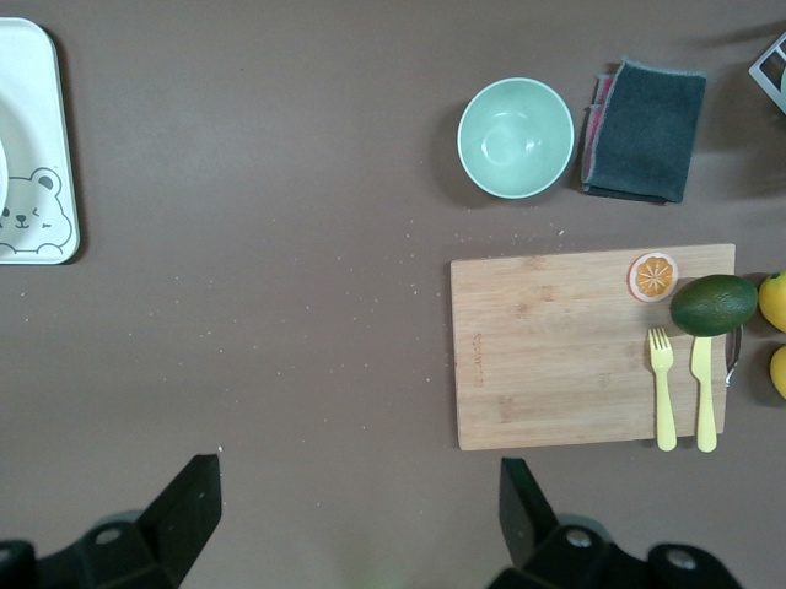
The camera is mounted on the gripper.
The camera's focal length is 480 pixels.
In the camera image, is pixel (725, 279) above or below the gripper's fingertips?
Pixel (725, 279) appears above the gripper's fingertips in the camera image.
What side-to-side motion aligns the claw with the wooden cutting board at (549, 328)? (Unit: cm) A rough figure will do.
Looks like 20 cm right.
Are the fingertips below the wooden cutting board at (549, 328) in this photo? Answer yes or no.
Yes.
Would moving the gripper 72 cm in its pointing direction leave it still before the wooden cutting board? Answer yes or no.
no
